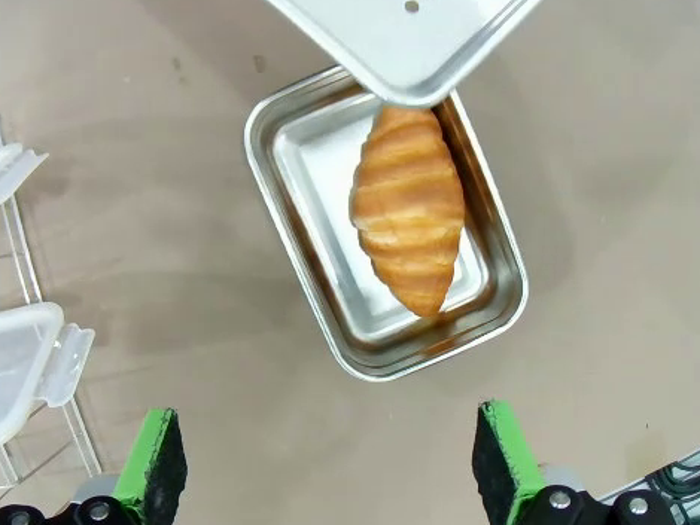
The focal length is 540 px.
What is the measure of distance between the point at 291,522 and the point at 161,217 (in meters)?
0.256

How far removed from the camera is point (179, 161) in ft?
1.165

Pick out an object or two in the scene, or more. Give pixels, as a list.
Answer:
- container (280,189)

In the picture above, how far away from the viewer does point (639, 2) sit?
353 mm

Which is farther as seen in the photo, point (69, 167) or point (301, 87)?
point (69, 167)

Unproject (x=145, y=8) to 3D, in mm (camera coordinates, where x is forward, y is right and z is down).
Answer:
(339, -145, -184)

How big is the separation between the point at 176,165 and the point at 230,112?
5.2 centimetres

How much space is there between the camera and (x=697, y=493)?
0.552m

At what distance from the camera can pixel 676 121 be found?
0.366 metres

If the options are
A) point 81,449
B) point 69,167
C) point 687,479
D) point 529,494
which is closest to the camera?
point 529,494

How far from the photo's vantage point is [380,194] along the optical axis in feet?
1.068

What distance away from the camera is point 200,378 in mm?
375

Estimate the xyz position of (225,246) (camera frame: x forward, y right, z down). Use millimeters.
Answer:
(364, -85, -11)

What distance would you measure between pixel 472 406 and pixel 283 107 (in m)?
0.251

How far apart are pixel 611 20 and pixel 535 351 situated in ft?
0.859

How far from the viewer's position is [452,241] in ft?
1.083

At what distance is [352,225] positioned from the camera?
343 mm

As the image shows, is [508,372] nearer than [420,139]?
No
